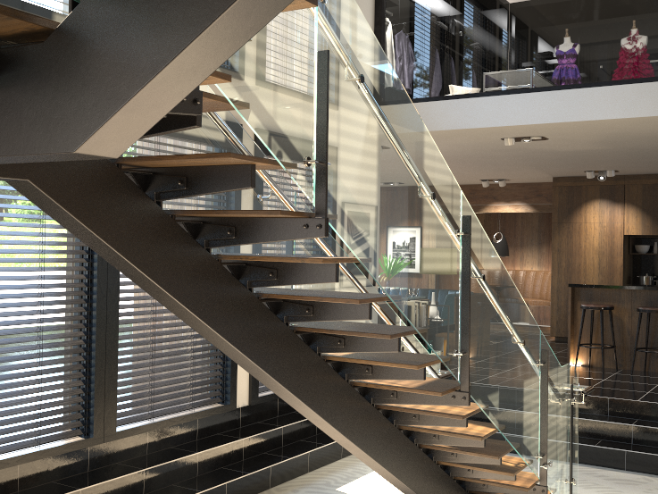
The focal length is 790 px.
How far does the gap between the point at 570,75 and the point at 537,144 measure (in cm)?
1948

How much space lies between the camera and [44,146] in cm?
169

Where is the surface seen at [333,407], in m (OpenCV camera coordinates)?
(0.02, 0.84, 4.14)

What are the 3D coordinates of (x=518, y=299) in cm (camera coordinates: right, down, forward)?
(122, 34, 507)

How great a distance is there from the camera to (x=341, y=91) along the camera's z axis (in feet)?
10.4

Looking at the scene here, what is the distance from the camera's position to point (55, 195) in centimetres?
263

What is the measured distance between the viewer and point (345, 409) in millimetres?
4239

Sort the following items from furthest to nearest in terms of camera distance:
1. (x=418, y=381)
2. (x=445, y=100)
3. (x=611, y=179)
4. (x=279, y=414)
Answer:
(x=611, y=179), (x=445, y=100), (x=279, y=414), (x=418, y=381)

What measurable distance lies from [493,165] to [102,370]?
7.53m

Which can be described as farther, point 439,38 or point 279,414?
point 439,38

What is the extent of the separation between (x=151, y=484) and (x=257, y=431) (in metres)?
1.32

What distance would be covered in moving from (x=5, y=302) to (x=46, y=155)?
3.84 meters

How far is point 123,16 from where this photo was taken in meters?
1.57

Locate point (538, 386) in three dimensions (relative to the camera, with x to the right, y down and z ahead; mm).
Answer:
(1451, 963, 5452)

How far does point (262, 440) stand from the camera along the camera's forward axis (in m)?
6.79

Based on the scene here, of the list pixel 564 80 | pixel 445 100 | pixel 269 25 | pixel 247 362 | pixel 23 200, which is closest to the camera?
pixel 269 25

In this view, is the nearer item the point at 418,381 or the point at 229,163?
the point at 229,163

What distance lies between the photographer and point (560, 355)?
1101 cm

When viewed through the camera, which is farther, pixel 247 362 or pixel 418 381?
pixel 418 381

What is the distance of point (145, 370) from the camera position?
239 inches

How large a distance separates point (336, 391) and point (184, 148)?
4.84 ft

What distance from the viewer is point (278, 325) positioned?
371 cm

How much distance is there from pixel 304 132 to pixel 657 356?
791 centimetres
